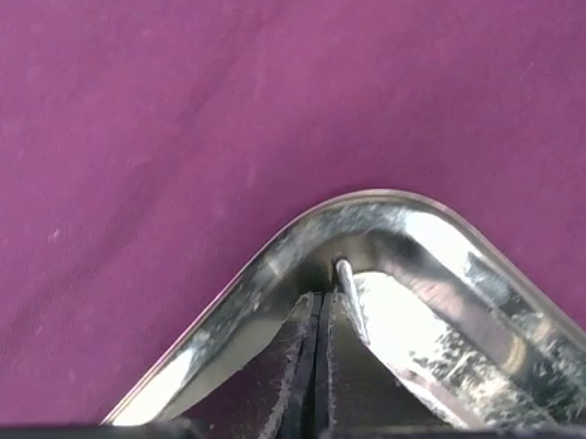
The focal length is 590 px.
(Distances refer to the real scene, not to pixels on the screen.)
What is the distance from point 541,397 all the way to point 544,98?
7.3 cm

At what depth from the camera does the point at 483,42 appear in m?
0.128

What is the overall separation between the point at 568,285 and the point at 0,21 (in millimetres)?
141

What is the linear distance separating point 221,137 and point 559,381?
99 millimetres

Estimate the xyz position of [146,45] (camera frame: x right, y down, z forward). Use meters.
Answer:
(-0.031, -0.038, 0.129)

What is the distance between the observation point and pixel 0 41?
0.130m

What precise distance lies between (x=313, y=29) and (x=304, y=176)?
32 millimetres

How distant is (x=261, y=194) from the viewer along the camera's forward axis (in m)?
0.130

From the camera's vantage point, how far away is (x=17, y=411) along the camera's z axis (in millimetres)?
144

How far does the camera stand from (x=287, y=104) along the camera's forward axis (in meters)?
0.129

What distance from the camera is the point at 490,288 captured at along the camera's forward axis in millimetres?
132

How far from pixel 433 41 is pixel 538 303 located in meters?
0.066

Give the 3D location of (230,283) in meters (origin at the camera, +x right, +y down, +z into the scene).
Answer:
(-0.014, 0.014, 0.134)

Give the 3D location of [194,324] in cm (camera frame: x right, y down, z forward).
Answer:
(-2.2, 2.4, 13.6)

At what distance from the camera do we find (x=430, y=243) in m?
0.132

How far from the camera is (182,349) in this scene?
0.136 m

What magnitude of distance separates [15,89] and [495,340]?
4.79 inches

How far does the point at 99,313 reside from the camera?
5.41 inches
